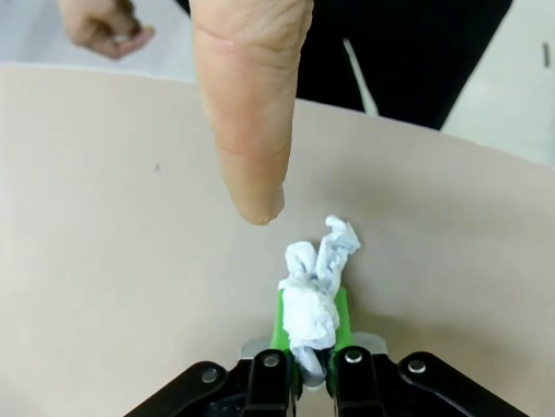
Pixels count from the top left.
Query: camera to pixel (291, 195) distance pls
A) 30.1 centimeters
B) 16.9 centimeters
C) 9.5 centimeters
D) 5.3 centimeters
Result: B
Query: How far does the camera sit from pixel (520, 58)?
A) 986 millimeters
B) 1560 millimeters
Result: A
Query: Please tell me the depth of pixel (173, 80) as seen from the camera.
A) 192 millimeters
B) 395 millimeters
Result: A
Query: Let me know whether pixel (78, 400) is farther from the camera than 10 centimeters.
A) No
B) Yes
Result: B
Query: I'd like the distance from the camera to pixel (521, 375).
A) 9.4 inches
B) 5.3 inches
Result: B
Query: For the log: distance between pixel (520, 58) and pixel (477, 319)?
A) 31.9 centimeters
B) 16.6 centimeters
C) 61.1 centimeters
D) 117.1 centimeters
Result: D
